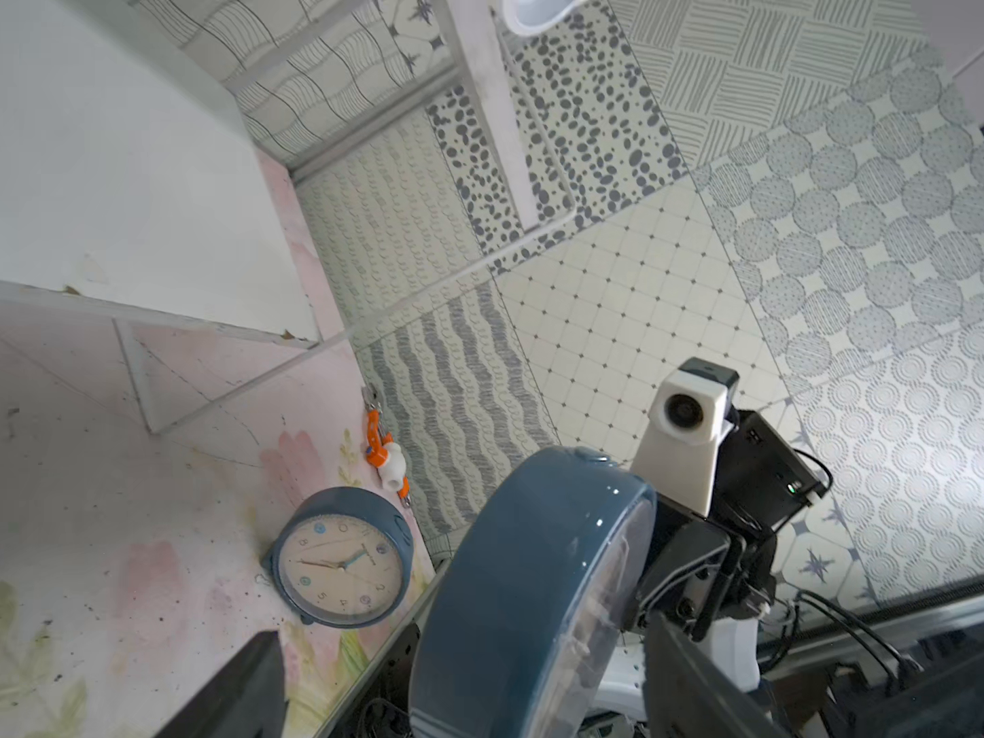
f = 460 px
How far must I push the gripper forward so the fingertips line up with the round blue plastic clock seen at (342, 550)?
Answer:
~0.249 m
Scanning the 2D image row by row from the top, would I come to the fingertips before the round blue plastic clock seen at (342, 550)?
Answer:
no
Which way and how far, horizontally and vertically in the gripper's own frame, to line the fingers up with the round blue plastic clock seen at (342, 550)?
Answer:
0.113 m left, 0.216 m down
